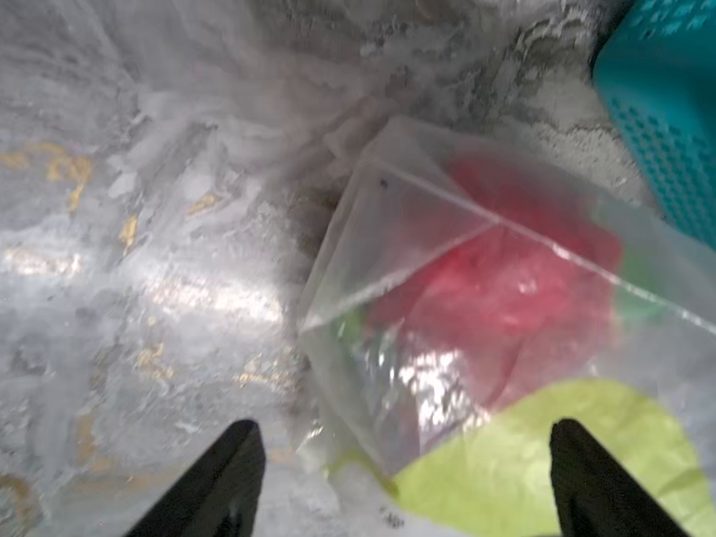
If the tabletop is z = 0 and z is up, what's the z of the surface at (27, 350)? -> 0.000 metres.
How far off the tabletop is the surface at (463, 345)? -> 0.092 metres.
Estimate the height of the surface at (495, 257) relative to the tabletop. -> 0.090 metres.
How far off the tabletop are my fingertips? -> 0.115 metres.
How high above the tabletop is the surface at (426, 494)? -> 0.098 metres.
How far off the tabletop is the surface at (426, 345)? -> 0.087 metres.
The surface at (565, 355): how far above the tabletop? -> 0.106 metres.
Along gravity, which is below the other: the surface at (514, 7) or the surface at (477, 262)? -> The surface at (514, 7).
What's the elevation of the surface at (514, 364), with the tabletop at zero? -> 0.101 metres.
